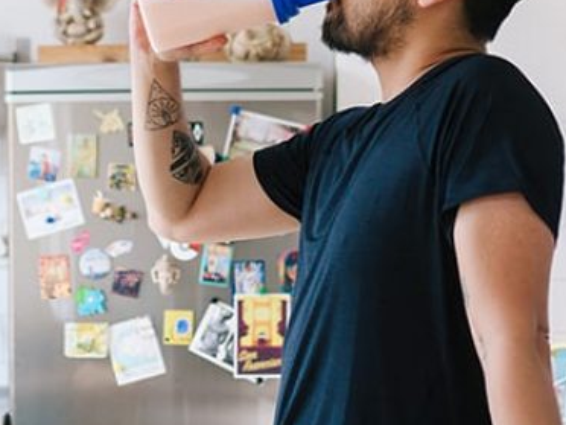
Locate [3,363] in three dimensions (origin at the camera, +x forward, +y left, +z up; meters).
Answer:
(4.44, 0.65, -0.35)

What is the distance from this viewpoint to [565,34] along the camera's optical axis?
3999 millimetres

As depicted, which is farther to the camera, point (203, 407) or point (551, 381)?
point (203, 407)

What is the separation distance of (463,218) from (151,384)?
229 centimetres

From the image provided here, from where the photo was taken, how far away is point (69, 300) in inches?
154

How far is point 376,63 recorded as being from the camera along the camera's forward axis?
1.94 meters

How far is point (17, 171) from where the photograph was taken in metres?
3.94

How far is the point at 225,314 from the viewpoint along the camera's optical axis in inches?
154

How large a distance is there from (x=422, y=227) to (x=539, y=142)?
0.44ft

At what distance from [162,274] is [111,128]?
12.6 inches

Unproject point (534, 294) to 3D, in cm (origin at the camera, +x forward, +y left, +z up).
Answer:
(170, -23, -7)

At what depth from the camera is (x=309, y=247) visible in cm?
188

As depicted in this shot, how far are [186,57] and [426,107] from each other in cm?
39

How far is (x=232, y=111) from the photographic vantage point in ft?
12.7

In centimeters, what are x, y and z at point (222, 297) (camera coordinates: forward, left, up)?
(390, 12, -18)

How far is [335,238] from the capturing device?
1796mm

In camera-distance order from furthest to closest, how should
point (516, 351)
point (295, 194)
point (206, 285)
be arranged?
1. point (206, 285)
2. point (295, 194)
3. point (516, 351)

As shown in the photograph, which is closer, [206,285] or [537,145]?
[537,145]

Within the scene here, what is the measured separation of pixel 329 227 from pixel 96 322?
2.12 meters

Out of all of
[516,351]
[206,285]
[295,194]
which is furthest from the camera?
[206,285]

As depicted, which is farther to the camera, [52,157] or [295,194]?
[52,157]

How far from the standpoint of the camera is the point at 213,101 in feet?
12.7

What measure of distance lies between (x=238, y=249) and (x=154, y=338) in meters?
0.26
